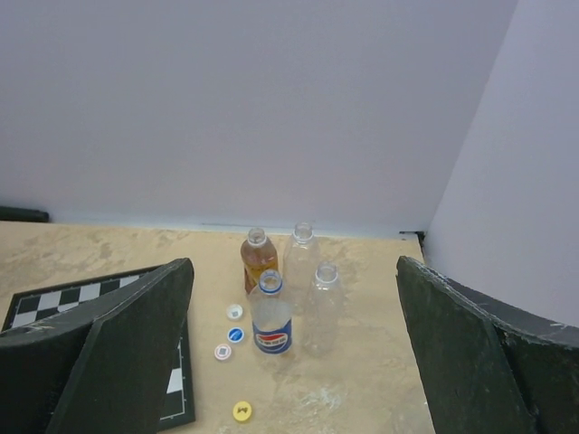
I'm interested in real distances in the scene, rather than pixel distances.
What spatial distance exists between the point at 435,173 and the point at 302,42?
376 millimetres

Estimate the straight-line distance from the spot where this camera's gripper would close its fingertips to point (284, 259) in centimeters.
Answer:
45.2

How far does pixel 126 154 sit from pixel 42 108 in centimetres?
16.2

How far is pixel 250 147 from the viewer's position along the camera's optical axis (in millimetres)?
713

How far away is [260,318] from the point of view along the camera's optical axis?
0.502 m

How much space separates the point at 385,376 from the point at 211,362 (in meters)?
0.300

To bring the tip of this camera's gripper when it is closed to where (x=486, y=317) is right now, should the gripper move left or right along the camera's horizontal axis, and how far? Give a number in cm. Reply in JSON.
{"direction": "right", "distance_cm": 4.6}

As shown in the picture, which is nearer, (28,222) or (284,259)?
(284,259)

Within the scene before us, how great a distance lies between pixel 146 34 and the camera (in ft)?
1.867

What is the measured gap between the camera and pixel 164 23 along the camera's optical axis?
21.90 inches

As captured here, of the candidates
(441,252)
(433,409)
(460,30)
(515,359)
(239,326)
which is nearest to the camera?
(515,359)

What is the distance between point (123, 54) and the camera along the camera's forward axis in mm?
592

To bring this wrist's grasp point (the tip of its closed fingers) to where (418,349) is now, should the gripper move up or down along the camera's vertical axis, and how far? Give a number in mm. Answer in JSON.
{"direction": "down", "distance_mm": 26}

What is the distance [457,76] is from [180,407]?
2.287ft

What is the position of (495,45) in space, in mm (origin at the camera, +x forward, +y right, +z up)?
(560, 317, 282)

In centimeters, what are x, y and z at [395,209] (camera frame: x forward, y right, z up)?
(81.2, 22.6, 3.0)

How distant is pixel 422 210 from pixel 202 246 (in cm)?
50.5

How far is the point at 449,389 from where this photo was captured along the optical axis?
0.098m

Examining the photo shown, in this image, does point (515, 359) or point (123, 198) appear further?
point (123, 198)

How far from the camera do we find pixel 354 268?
2.515ft

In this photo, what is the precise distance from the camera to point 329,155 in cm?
71.8

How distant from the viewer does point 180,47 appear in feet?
1.908

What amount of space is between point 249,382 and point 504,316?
0.574m

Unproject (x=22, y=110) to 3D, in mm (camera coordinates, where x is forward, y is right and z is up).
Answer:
(672, -525, 214)

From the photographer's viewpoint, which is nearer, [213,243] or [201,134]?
[201,134]

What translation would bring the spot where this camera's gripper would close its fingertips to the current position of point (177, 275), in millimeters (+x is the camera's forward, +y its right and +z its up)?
(-18, -43, -2)

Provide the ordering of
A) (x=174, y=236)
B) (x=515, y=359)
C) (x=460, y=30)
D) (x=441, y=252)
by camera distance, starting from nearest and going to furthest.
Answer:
(x=515, y=359) → (x=460, y=30) → (x=441, y=252) → (x=174, y=236)
